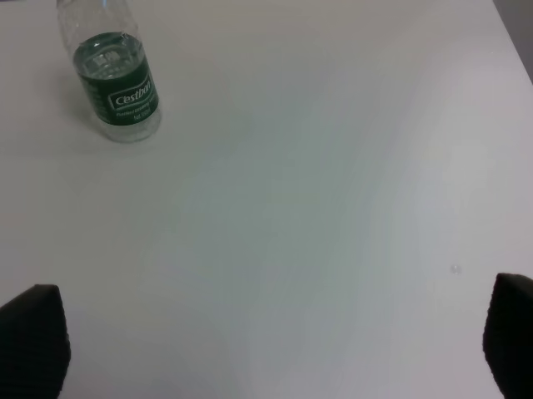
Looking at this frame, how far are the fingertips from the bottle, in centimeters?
33.9cm
